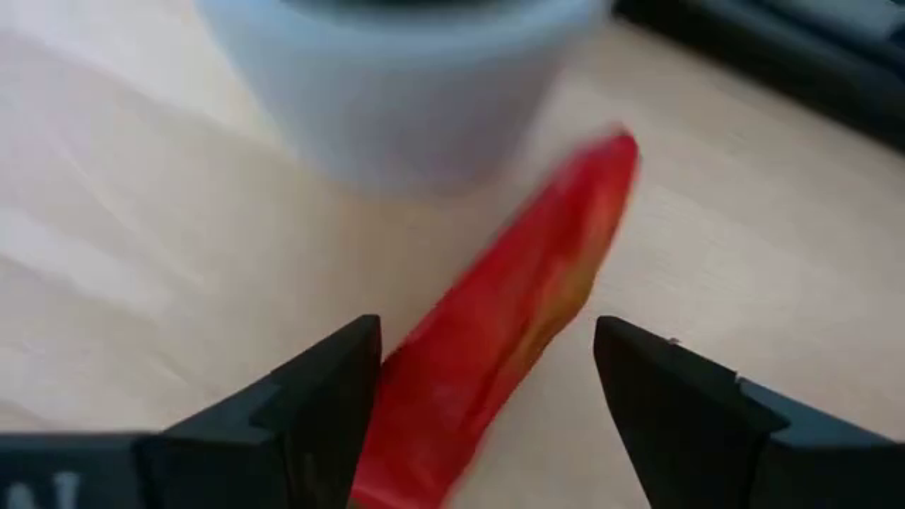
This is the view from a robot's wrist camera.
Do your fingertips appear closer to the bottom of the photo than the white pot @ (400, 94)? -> yes
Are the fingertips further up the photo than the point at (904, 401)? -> yes
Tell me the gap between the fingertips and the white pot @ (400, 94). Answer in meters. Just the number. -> 0.059
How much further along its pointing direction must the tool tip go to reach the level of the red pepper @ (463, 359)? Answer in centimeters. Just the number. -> 0.6
